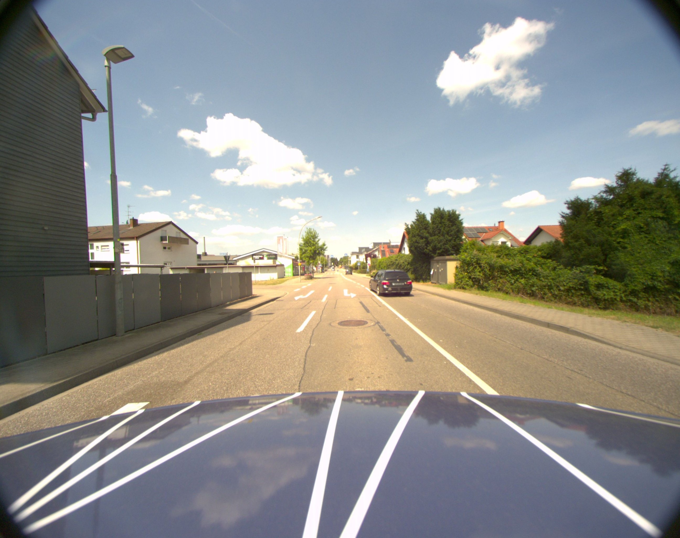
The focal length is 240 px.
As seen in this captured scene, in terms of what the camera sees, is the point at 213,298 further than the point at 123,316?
Yes

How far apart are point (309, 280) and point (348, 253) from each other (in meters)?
39.1

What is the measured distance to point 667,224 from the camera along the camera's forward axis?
488 inches

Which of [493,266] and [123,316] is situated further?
[493,266]

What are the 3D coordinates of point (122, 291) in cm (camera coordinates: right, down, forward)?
(-541, 48, 590)

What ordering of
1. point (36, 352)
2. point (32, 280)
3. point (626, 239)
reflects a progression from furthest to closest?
point (626, 239) → point (32, 280) → point (36, 352)

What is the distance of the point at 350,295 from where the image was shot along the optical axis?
1512 centimetres

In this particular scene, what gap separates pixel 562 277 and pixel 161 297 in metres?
18.7

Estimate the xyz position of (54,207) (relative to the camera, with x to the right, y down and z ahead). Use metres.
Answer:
(-8.35, -1.86, 6.94)

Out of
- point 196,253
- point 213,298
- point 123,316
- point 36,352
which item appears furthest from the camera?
point 196,253

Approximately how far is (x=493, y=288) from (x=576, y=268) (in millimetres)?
6086

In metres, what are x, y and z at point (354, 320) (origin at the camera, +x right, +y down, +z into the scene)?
(0.44, 1.58, 7.83)

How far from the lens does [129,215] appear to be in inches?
1777

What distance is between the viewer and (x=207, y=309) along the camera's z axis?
9543 mm

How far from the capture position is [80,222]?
762 cm

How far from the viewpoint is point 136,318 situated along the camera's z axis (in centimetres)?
625

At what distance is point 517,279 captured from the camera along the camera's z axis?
44.6 ft

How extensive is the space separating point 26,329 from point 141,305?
2347mm

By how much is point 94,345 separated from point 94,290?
1.20m

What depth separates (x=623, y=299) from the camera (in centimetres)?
1235

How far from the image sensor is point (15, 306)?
3.98m

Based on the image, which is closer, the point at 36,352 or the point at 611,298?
the point at 36,352

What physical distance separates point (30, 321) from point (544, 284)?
19156 millimetres
